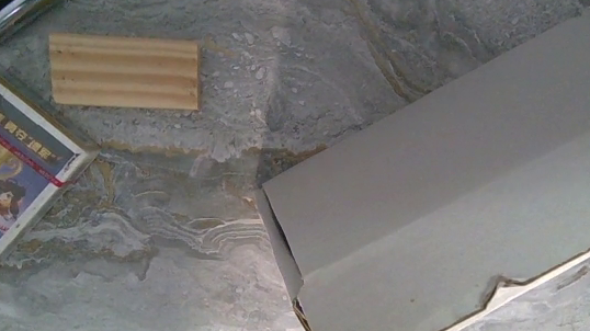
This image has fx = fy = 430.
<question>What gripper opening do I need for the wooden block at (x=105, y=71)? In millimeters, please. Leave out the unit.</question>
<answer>29</answer>
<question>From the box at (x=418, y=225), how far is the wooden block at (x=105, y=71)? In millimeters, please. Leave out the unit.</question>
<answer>155</answer>
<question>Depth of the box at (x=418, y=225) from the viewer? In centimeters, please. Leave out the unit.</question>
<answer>9.9</answer>
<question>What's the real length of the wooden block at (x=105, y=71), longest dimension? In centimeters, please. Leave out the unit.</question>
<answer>6.0</answer>
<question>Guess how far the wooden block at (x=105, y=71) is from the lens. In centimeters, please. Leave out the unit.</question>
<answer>18.2</answer>
